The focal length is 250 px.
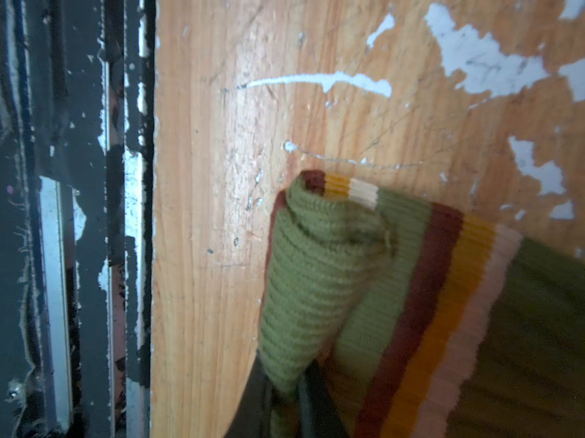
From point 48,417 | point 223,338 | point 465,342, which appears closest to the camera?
point 465,342

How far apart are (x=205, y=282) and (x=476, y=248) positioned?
102mm

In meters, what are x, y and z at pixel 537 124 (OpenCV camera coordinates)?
(0.075, -0.027, 0.077)

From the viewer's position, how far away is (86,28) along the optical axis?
0.099 meters

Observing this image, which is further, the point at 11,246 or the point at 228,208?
the point at 11,246

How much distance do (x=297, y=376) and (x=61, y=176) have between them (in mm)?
135

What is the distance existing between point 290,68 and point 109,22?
8.0 cm

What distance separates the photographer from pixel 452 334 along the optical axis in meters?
0.088

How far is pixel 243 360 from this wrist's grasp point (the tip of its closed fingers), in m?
0.027

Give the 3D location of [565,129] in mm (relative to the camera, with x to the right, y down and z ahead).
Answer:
(82, -26, 76)

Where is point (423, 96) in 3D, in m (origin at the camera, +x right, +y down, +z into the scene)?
(0.042, -0.038, 0.081)

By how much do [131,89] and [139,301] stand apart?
3.62 inches

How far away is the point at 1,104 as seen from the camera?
0.108 metres

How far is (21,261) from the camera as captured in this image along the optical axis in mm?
125

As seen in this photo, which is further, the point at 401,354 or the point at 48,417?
the point at 48,417

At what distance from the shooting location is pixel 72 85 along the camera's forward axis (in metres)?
0.105

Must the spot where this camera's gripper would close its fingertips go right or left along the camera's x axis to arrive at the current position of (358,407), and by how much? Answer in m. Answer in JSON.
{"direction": "right", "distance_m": 0.029}

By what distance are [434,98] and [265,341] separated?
0.298ft

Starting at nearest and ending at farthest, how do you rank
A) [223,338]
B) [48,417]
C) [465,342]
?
[465,342] < [223,338] < [48,417]

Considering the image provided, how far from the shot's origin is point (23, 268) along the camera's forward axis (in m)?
0.125

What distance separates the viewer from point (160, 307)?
11.4 cm

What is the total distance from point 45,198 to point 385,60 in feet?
0.534

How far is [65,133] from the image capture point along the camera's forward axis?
0.361ft

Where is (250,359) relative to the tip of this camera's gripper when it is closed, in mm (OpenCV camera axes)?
(-15, 11, 16)

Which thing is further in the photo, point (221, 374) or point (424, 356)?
point (221, 374)

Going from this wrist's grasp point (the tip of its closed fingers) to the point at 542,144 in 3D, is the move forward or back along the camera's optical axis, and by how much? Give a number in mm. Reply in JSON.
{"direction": "back", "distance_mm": 18}

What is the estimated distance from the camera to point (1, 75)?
10.6 cm
